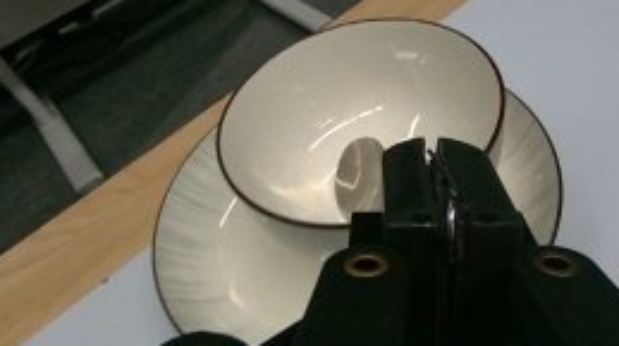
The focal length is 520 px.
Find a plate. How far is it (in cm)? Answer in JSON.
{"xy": [240, 258], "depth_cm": 23.9}
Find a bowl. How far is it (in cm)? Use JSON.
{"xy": [388, 79], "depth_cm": 24.0}
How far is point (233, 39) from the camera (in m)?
1.541
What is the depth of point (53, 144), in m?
1.330
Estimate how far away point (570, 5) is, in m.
0.333
